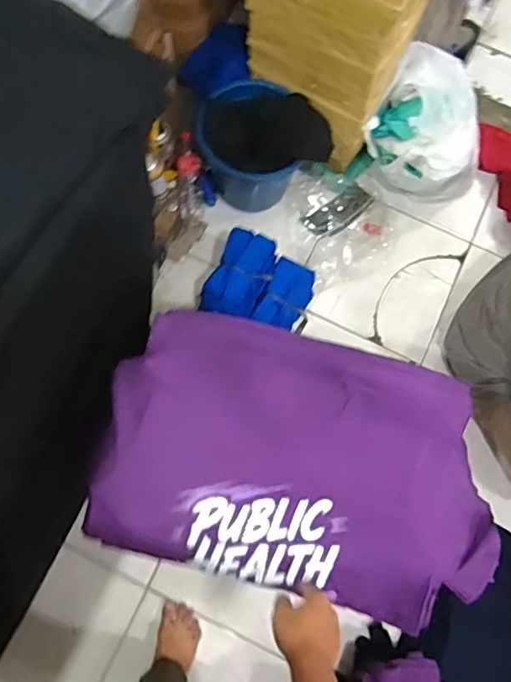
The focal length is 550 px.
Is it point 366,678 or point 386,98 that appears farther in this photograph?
point 386,98

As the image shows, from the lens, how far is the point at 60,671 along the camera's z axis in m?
1.256

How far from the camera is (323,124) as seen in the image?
1383 mm

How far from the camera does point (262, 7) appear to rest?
3.902 feet

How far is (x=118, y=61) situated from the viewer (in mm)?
679

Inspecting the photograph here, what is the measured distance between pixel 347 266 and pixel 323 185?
243 millimetres

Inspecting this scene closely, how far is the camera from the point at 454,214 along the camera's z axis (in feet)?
5.038

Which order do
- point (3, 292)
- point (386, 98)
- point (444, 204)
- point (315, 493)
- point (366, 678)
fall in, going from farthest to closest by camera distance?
point (444, 204), point (386, 98), point (366, 678), point (315, 493), point (3, 292)

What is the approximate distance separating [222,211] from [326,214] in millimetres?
284

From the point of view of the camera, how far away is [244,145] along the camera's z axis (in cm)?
143.0

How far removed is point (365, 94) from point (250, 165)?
1.106 ft

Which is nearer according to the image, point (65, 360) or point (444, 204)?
point (65, 360)

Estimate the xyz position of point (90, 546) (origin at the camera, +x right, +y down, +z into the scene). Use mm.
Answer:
(-390, 485, 1312)

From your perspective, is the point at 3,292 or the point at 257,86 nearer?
the point at 3,292

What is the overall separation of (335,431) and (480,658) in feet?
2.621

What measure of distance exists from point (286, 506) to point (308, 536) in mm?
55

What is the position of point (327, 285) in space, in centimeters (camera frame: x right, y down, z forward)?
(19.2, -14.8, 146.6)

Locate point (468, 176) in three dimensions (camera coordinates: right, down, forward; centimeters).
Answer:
(56.9, -43.9, 146.2)

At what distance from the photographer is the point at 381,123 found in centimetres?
141.7

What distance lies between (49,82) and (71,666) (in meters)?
1.211

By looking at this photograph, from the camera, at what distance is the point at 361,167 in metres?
1.532

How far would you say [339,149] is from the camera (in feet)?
4.688

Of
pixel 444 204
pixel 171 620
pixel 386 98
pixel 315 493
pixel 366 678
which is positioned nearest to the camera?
pixel 315 493
